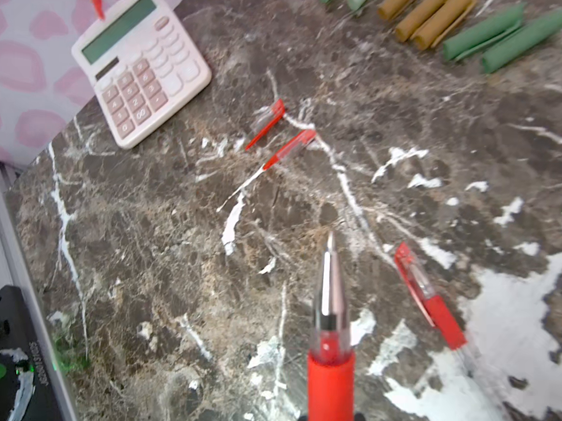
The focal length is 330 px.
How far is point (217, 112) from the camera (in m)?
0.324
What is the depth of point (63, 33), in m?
0.420
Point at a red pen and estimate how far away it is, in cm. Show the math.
Position in the image: (307, 134)
Edge pixels: (265, 170), (313, 130)
Span in pixels = sqrt((313 - 265)^2 + (170 - 130)^2) = 62 px
Actual span ≈ 5.1 cm
Distance = focal length * actual span / span in pixels = 330 * 5.1 / 62 = 27.1 cm
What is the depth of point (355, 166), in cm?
25.4
